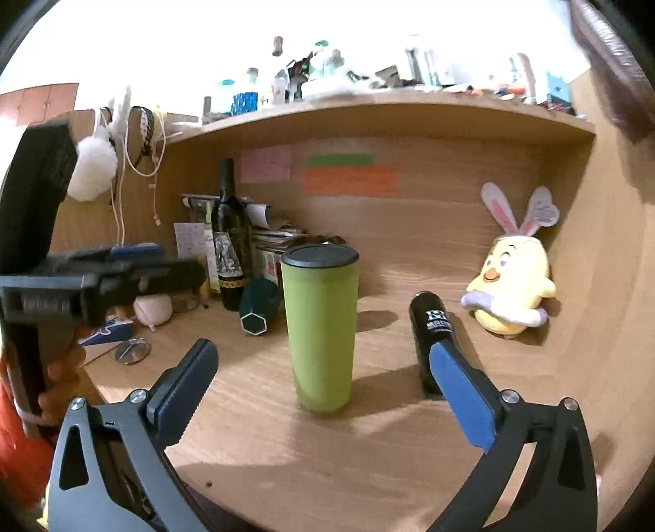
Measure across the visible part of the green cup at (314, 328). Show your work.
Real span ≈ 5.9 cm
Edge pixels: (287, 328), (355, 328)
Span in the image = 355 − 287 = 68 px
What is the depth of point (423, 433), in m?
0.21
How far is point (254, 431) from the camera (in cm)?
22.3
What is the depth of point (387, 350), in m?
0.36
